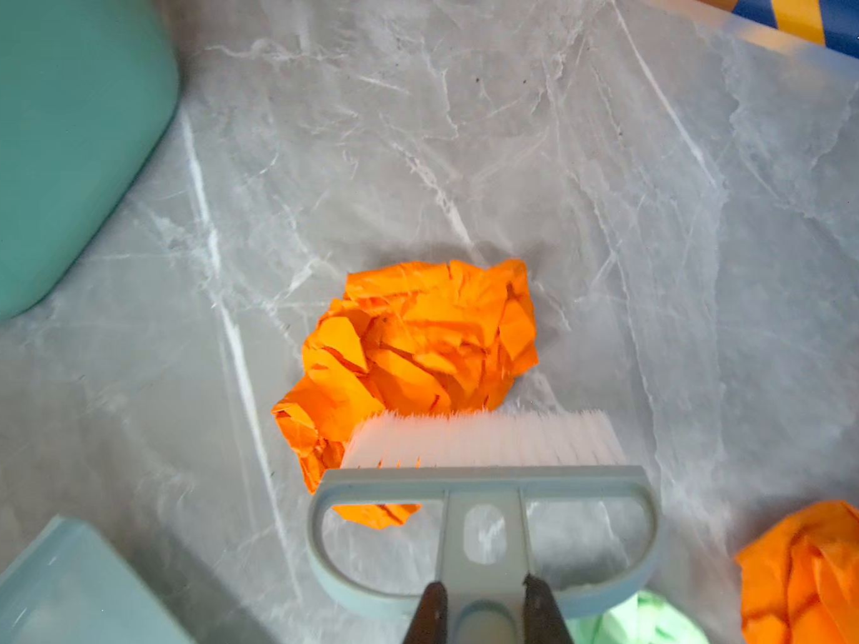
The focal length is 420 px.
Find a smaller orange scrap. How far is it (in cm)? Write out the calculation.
Location: (423, 345)
Opposite edges: (273, 409), (529, 293)
Span in the image = sqrt((529 - 273)^2 + (409 - 293)^2) = 281 px
Real span ≈ 11.4 cm
Depth = focal length * real span / span in the image = 420 * 11.4 / 281 = 17.0 cm
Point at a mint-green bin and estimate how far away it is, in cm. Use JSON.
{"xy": [40, 87], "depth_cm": 16.0}
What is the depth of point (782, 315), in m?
0.20
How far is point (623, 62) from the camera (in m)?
0.22
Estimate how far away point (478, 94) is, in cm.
21.8
